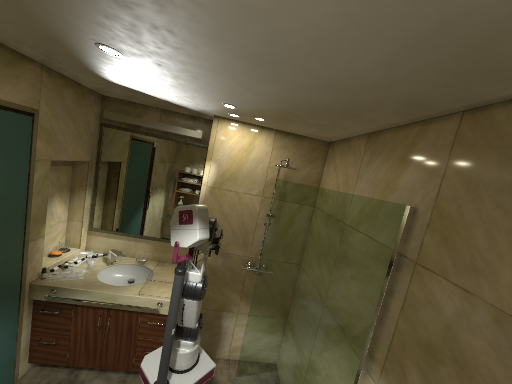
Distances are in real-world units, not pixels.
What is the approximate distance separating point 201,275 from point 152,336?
1.116 m

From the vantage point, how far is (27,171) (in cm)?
135.6

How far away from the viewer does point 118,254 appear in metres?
1.926

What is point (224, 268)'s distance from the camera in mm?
1966

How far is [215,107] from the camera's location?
4.958 feet

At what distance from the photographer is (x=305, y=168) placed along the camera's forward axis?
6.252ft

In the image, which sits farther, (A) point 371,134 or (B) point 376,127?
(A) point 371,134

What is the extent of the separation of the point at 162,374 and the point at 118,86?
6.077ft

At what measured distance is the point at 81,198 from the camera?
1942mm

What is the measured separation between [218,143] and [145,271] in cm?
146.4

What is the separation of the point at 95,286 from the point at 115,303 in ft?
0.807

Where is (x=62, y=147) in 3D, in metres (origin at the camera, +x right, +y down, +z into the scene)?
(-1.500, -0.345, 1.583)

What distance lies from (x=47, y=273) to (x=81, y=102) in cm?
142.2

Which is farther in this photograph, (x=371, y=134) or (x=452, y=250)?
(x=371, y=134)

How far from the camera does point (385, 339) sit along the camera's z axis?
92.7 centimetres

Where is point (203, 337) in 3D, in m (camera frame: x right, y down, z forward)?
(-0.525, 1.456, 2.044)

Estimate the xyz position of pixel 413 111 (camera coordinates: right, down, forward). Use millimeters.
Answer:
(681, -348, 883)

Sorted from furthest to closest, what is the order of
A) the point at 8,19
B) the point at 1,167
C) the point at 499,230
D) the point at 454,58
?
the point at 1,167
the point at 8,19
the point at 499,230
the point at 454,58

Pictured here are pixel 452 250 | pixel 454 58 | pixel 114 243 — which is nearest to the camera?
pixel 454 58

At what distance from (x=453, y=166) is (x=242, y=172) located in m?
1.391

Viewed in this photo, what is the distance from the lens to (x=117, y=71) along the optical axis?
3.806ft

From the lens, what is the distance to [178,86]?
1.202 metres

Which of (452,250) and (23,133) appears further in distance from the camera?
(23,133)
